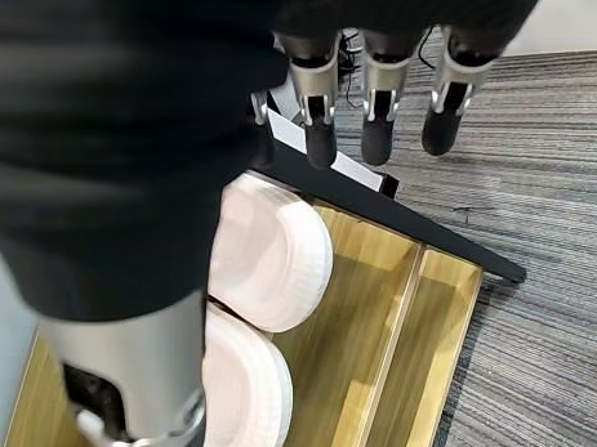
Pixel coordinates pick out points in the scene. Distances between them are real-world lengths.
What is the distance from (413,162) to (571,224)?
0.925 ft

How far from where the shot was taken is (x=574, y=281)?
54.9 cm

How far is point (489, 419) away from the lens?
1.877 ft

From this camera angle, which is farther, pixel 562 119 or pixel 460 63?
pixel 562 119

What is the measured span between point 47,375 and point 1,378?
0.04 meters

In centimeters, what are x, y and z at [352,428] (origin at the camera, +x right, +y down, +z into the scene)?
(5.7, 21.1, 40.5)

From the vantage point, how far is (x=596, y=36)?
0.58 m

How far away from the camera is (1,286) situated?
13.81 inches

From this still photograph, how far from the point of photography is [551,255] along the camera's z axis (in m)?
0.57

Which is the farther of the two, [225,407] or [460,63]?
[225,407]

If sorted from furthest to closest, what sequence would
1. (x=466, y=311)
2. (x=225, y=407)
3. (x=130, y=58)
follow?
(x=466, y=311), (x=225, y=407), (x=130, y=58)

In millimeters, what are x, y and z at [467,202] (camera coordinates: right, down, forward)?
(283, -34, 673)

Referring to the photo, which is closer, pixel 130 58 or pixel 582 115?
pixel 130 58

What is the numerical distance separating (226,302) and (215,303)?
0.050 feet

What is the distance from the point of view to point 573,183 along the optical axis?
58.1cm

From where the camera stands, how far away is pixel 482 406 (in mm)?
582

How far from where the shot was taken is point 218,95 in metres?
0.05

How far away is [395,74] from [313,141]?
44 millimetres

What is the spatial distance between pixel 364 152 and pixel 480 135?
1.920 ft

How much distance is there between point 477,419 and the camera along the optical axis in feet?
1.91

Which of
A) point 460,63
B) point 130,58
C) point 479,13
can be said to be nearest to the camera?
point 130,58

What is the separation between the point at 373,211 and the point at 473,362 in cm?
42.7

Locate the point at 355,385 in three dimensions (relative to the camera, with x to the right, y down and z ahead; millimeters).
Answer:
(60, 170, 414)
